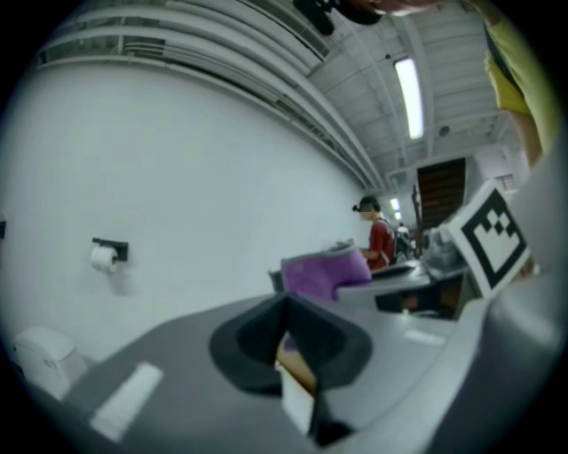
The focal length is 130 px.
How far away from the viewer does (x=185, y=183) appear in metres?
0.656

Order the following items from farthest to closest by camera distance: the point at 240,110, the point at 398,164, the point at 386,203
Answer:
the point at 386,203 → the point at 398,164 → the point at 240,110

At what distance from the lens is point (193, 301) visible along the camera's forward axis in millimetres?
596

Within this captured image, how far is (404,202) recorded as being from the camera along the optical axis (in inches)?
142.81

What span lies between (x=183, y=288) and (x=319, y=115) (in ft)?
6.361

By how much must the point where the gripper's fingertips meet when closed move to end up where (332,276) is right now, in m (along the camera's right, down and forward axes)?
(0.043, 0.000, 0.025)

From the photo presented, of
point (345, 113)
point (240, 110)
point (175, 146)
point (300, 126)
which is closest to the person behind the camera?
point (175, 146)

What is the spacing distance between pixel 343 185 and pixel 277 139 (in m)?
1.467

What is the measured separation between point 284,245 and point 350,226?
1.478 m

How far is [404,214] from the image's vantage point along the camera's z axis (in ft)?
12.985

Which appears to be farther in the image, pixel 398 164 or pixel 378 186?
pixel 378 186

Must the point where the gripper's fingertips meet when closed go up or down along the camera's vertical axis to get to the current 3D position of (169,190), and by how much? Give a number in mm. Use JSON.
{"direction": "up", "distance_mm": 260}

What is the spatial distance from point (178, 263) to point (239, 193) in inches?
22.71

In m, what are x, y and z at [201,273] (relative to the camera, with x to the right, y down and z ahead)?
(-0.470, 0.261, 0.660)

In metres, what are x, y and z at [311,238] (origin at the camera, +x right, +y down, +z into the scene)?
(0.262, 0.110, 1.342)

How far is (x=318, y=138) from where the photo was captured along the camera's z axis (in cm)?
154.0

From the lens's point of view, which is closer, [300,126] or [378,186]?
[300,126]

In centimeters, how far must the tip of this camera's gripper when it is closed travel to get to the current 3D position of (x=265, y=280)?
89.9

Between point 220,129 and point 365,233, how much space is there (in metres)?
3.016

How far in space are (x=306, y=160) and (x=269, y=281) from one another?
1.402 metres

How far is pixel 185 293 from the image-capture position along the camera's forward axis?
0.580 meters

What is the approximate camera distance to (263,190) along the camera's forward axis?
102.6 cm

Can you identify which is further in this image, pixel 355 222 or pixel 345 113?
pixel 355 222

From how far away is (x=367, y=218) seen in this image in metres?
1.303

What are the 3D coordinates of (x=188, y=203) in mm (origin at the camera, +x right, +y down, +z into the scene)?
(-553, -137, 660)

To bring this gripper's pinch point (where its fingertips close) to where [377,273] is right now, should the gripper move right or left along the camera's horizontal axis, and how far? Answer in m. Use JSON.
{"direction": "right", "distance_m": 0.112}

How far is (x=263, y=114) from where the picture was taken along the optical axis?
1.142 m
